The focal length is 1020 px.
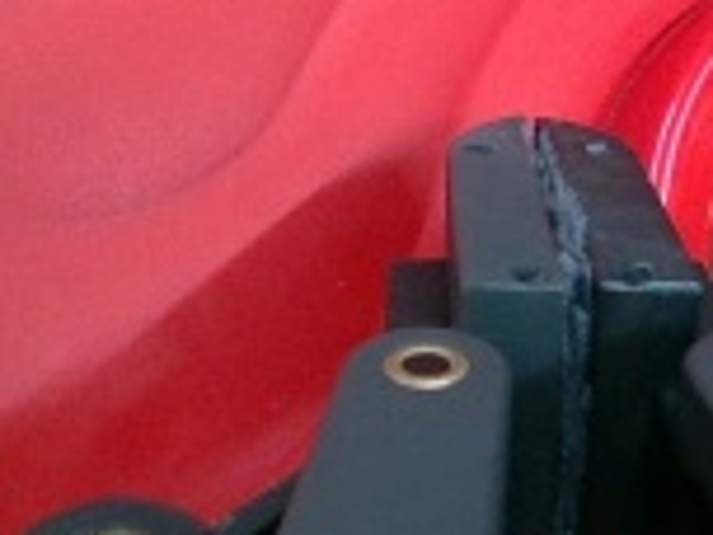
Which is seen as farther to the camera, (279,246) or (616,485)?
(279,246)

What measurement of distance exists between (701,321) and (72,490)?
0.074 m

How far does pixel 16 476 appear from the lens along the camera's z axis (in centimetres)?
11.7

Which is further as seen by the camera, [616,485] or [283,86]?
[283,86]

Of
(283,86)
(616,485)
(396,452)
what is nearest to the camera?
(396,452)

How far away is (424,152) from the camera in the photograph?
126 mm

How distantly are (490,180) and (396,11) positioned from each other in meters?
0.041

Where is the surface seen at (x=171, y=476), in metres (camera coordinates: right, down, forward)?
(-0.020, 0.022, 0.113)

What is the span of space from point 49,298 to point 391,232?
0.128ft

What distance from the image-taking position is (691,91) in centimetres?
11.5

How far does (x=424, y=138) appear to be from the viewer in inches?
5.01

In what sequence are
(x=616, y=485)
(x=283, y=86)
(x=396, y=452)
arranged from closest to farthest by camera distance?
(x=396, y=452), (x=616, y=485), (x=283, y=86)

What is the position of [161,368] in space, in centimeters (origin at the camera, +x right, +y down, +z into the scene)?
(-2.2, 1.2, 12.2)

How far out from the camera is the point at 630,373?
83 millimetres

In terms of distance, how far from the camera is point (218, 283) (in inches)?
4.88

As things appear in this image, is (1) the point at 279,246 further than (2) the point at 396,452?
Yes

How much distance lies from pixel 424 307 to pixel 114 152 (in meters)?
0.043

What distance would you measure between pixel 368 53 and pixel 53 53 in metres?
0.038

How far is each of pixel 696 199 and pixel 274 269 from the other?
2.03 inches

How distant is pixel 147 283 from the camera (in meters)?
0.120

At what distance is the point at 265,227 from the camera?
0.126m

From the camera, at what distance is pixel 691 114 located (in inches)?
4.27

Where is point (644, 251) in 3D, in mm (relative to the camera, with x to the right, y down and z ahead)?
(25, -1, 85)
